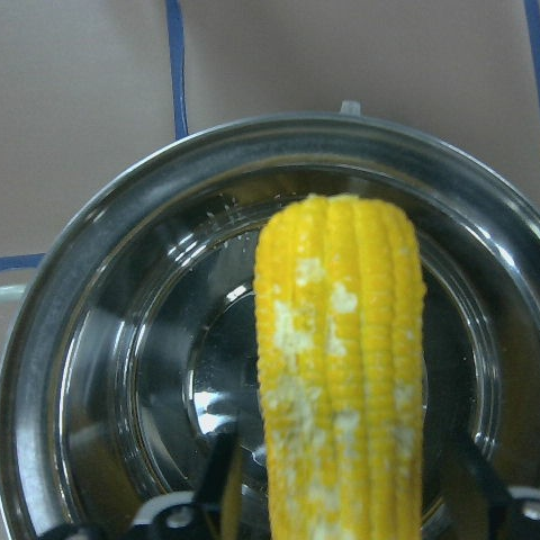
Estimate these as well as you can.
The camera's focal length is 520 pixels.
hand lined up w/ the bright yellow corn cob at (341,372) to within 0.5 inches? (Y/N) N
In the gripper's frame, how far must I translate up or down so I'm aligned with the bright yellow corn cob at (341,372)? 1.0 inches up
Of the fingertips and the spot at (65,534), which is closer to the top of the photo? the fingertips
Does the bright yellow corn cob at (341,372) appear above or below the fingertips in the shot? above
